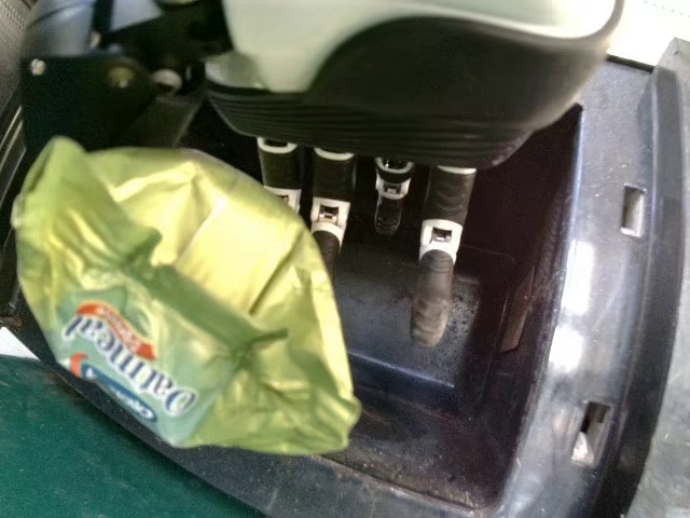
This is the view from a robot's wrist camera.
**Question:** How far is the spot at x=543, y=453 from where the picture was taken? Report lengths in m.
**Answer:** 0.119 m.

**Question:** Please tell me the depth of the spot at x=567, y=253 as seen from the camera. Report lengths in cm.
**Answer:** 14.2 cm.

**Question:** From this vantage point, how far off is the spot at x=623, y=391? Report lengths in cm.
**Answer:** 11.6 cm.

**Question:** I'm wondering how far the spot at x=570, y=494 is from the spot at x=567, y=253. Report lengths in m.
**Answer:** 0.093 m.

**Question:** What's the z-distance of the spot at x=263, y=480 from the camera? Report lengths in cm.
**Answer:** 14.1 cm.

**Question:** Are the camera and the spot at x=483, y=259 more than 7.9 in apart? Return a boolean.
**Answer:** True

